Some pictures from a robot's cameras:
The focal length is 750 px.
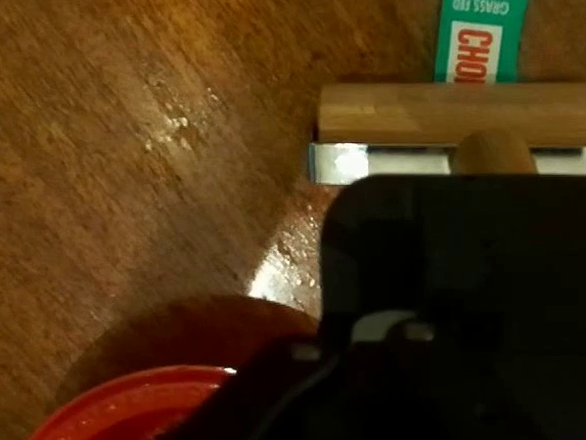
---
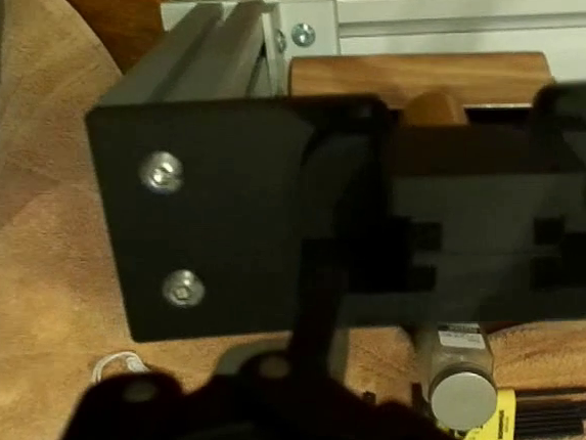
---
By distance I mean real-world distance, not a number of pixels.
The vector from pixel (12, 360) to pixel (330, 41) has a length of thirteen inches.
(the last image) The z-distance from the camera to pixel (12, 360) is twenty-three inches.
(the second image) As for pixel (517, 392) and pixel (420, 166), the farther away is pixel (517, 392).
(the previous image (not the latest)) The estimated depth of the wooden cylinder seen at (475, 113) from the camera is ten inches.
